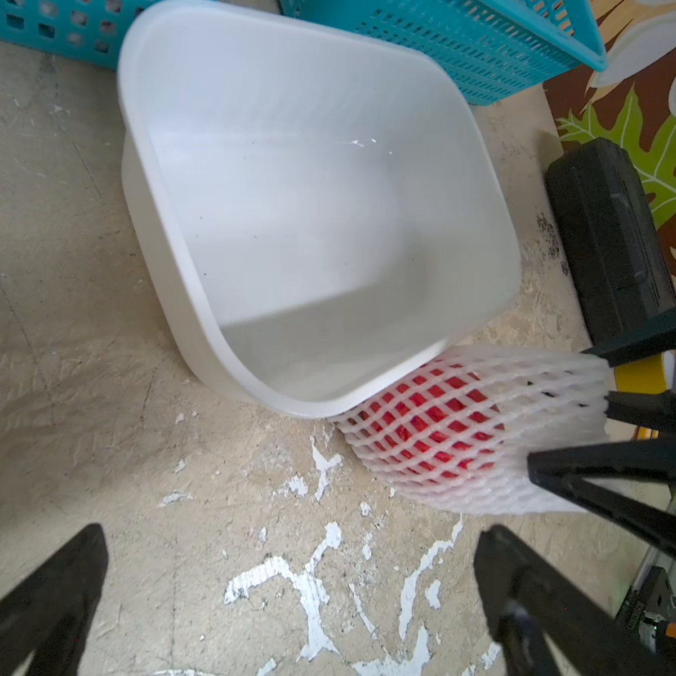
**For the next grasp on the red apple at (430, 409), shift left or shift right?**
Right for the red apple at (430, 409).

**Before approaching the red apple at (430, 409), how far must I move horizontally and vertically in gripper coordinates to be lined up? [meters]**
It's 0.064 m right and 0.023 m down.

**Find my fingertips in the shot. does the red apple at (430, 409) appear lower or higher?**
In the shot, the red apple at (430, 409) appears higher than the fingertips.

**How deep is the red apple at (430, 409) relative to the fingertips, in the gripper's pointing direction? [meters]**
Estimated 0.083 m.

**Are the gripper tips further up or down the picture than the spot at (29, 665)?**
The gripper tips are further up in the picture.

